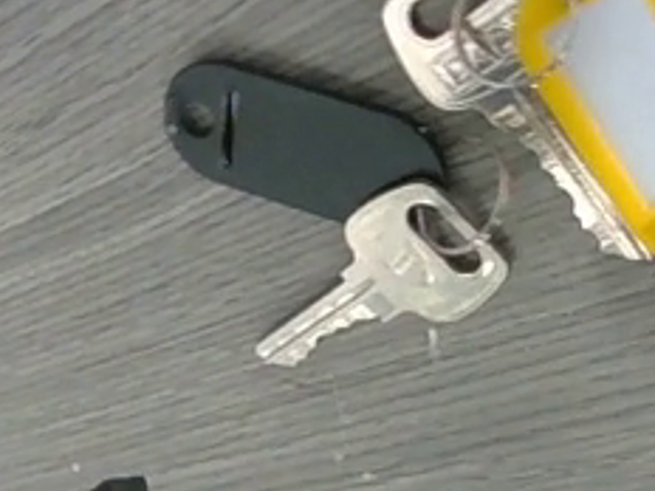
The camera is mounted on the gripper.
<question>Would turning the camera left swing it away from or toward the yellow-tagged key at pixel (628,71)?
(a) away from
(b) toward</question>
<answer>(a)</answer>
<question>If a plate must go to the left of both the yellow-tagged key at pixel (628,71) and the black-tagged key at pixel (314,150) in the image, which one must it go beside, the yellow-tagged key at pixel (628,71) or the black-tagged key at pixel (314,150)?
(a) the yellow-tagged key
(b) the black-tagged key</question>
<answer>(b)</answer>
